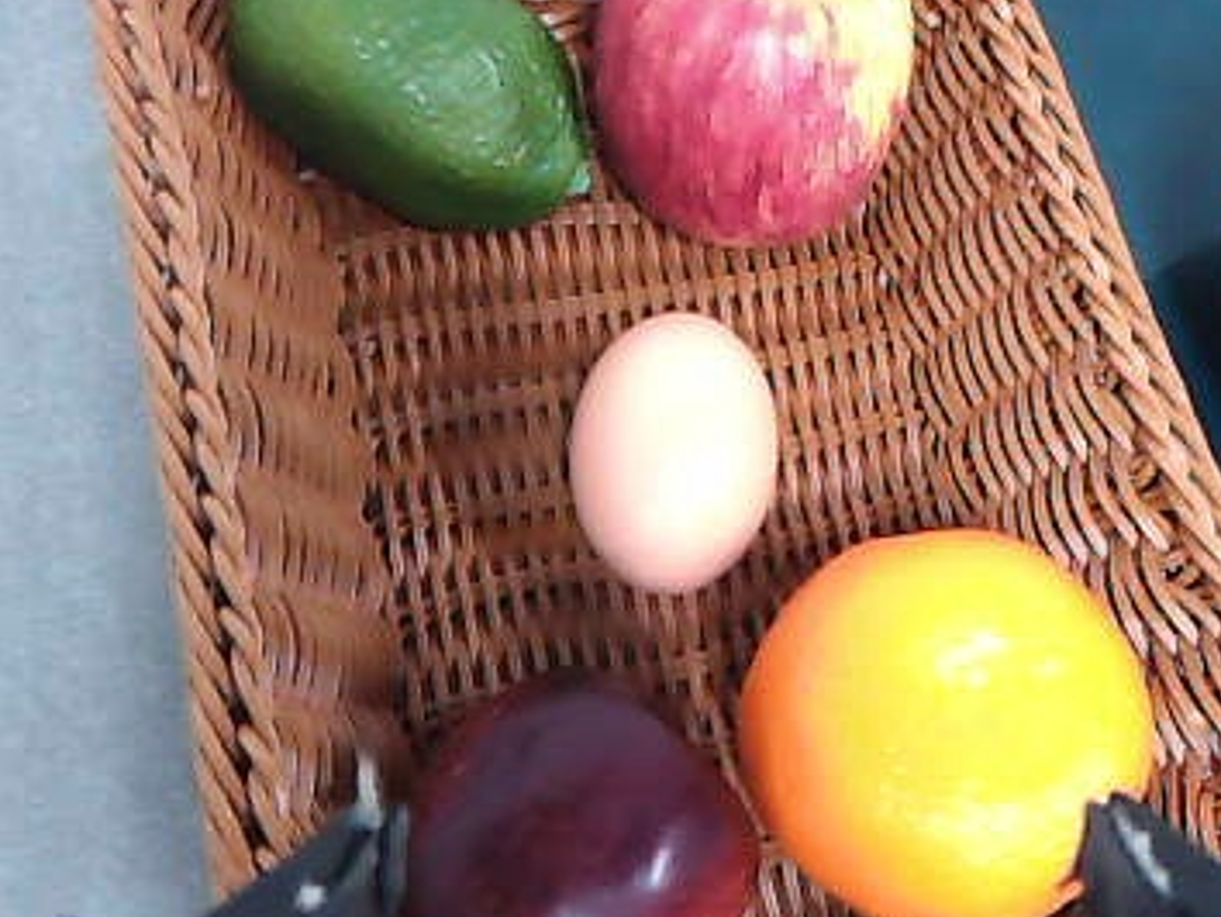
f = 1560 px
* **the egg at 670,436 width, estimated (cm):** 4.2
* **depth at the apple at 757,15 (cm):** 31.6
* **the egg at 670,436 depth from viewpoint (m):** 0.313
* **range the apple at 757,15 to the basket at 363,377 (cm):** 11.8
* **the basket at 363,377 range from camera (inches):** 13.8
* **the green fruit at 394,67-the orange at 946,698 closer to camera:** orange
